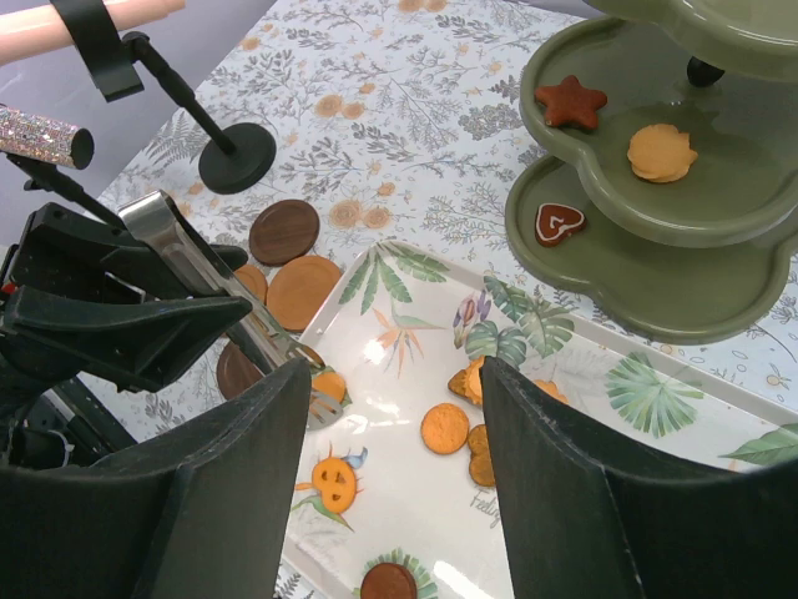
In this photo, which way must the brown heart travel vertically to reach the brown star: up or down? Up
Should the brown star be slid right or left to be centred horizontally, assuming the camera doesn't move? Left
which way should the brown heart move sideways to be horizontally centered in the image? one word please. Left
